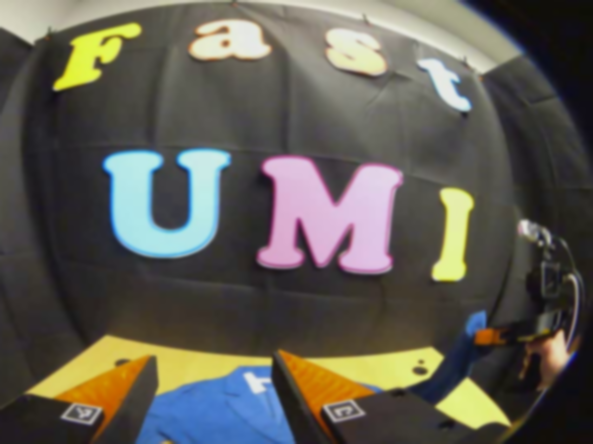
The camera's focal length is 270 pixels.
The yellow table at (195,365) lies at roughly 576 mm from the camera.
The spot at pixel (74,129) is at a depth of 539 mm.
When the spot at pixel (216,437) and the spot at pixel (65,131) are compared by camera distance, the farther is the spot at pixel (65,131).
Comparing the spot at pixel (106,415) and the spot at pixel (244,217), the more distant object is the spot at pixel (244,217).
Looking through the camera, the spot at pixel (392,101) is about 671 mm away.
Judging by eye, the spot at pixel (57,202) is 551 mm from the camera.
